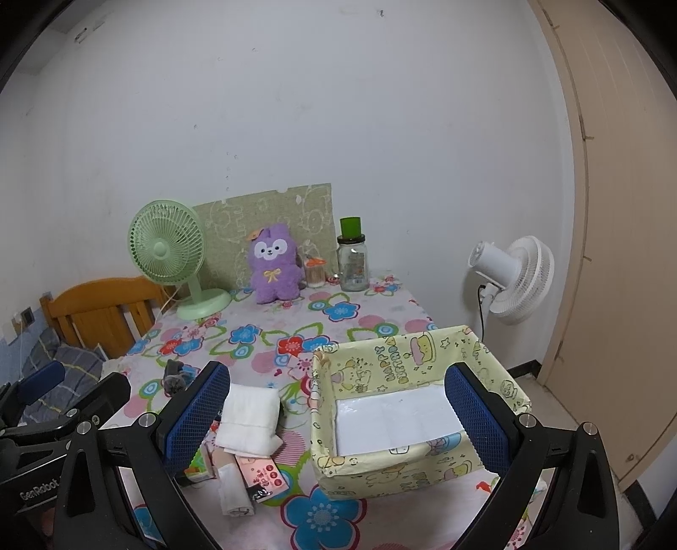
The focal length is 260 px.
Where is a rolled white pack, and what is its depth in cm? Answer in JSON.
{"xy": [233, 487], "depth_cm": 20.3}
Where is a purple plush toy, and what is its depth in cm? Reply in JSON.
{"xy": [273, 265], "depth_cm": 66.2}
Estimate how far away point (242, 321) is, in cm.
59.2
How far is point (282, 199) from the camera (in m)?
0.715
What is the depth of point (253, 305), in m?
0.669
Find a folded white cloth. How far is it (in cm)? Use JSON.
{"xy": [250, 417], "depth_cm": 26.5}
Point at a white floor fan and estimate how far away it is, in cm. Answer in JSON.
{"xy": [514, 277], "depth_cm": 64.5}
